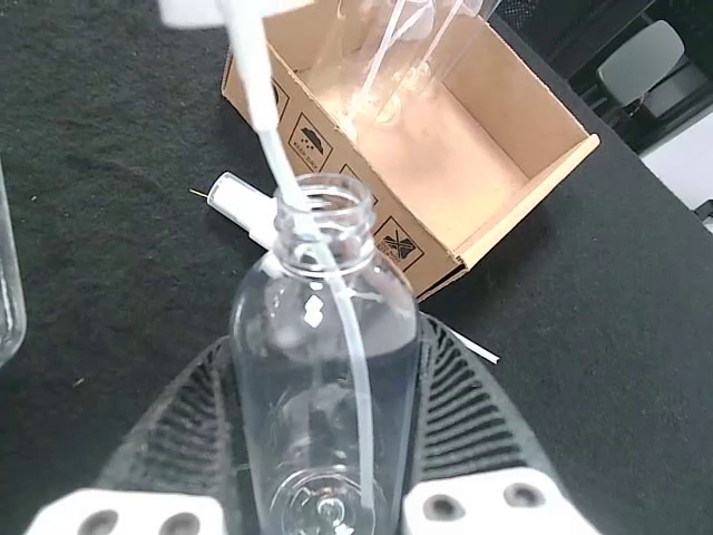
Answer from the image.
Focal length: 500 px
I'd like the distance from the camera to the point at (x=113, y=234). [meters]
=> 0.210 meters.
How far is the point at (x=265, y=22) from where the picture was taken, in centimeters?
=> 23.8 centimeters.
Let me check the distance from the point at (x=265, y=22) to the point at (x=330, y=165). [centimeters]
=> 7.4 centimeters.
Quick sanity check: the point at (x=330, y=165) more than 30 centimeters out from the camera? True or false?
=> False.
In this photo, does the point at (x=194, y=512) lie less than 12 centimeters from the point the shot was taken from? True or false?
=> True.
